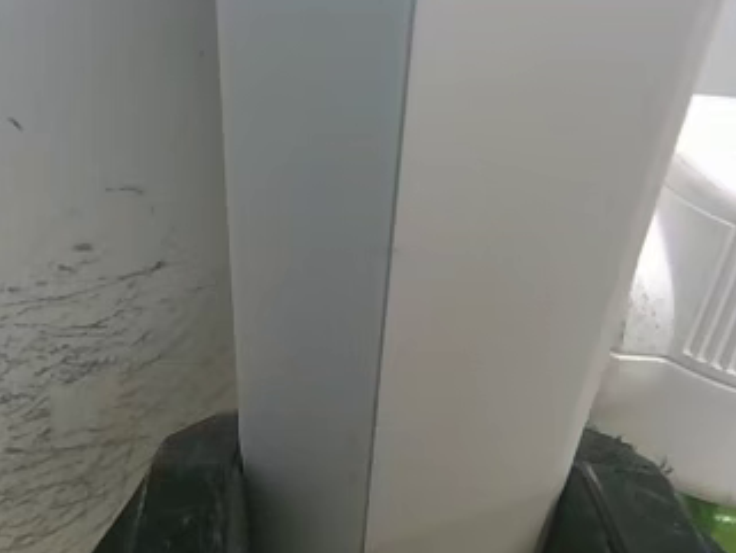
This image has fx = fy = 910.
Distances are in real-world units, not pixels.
Point (730,430) and point (464,239) sit about 5.6 cm from each other.
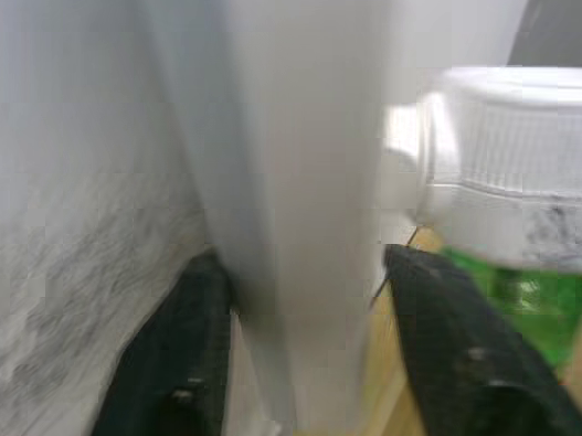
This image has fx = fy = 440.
Point (222,162) and point (55,233) sit about 3.4 cm from each other.
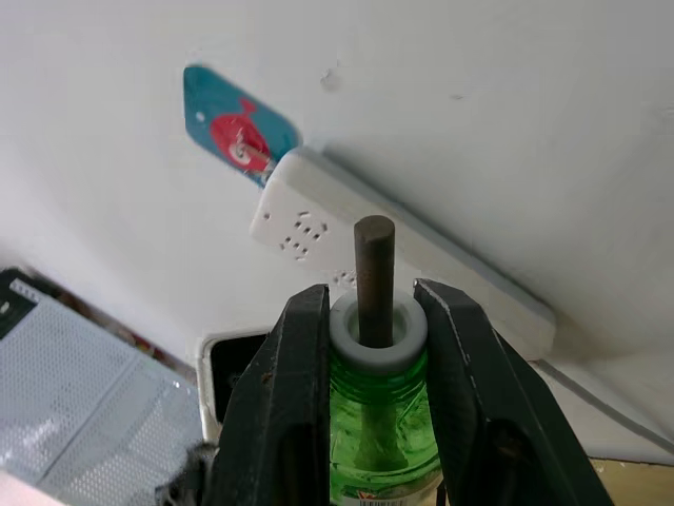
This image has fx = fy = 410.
Point (241,390) and point (654,208) sit about 16.5 cm from each other.
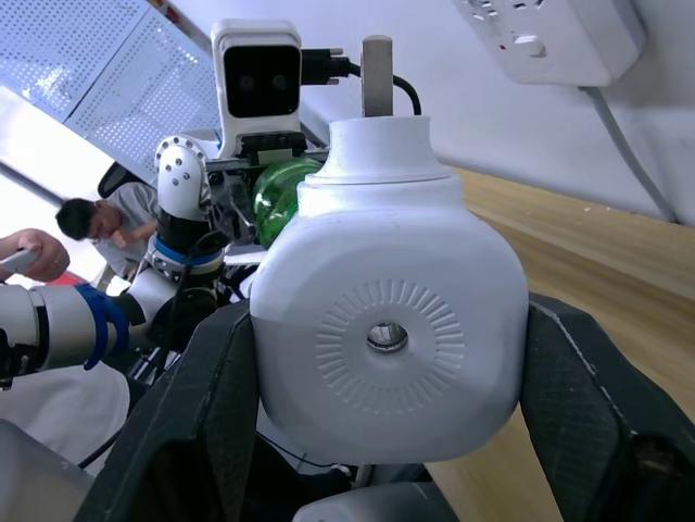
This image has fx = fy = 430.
Point (101,477) and point (330,277) sit about 4.7 cm from each other.
